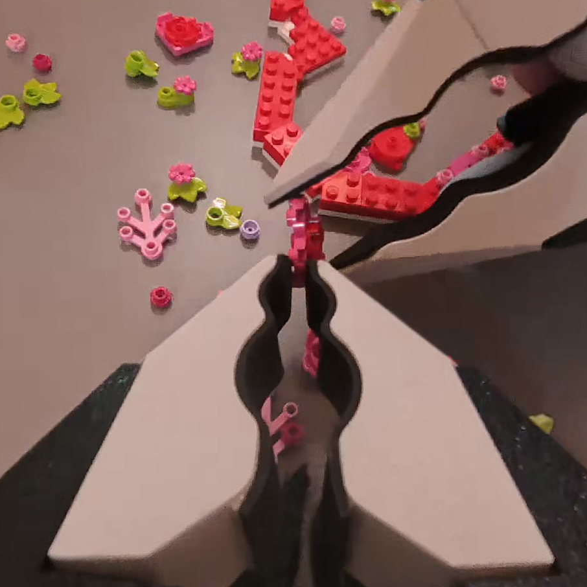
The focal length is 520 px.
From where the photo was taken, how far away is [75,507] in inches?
2.70

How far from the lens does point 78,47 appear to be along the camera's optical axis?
24.1 centimetres

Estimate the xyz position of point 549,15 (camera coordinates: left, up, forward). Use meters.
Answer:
(-0.060, 0.064, 0.125)

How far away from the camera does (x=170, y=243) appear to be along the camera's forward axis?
20.1 cm

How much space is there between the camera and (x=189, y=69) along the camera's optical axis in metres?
0.244

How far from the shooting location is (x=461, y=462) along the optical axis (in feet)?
0.247

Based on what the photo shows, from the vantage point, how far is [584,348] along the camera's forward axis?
0.202m

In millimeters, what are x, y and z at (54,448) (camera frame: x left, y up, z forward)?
(36, -24, 78)

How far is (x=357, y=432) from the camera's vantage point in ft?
0.264

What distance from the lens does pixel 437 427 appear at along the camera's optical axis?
0.081 m

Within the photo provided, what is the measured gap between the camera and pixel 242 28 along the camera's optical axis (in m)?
0.261
